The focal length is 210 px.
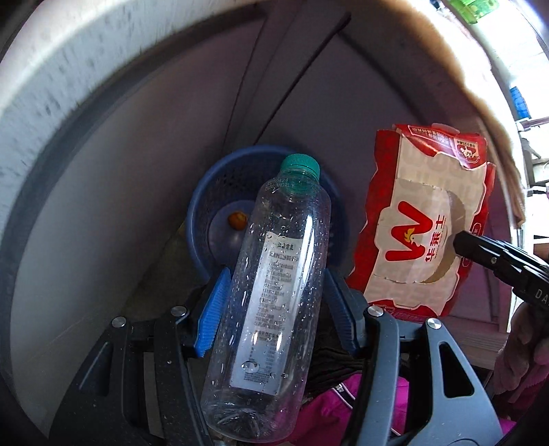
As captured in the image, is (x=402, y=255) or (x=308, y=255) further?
(x=402, y=255)

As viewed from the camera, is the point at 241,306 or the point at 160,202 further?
the point at 160,202

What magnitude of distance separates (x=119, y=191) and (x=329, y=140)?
271 mm

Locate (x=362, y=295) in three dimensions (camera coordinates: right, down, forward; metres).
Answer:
(0.040, 0.036, 0.088)

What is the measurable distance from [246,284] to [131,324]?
0.187 ft

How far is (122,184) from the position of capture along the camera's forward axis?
14.7 centimetres

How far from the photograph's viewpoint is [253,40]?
14.2 cm

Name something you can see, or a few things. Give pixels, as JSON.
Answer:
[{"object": "clear glossy plastic bottle", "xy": [274, 302]}, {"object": "perforated blue plastic basket", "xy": [212, 192]}]

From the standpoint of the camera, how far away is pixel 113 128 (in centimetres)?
9.1

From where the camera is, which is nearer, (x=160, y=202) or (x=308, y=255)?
(x=308, y=255)

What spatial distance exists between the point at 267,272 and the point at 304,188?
0.057 metres

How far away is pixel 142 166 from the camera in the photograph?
16.3 cm

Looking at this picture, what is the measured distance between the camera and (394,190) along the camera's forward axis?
0.130m

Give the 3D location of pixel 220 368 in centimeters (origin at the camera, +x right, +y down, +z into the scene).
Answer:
(-2.5, 6.7, 7.5)

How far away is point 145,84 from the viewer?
0.089m

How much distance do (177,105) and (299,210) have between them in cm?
12.9

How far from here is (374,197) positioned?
139 millimetres

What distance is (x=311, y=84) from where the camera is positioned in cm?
21.8
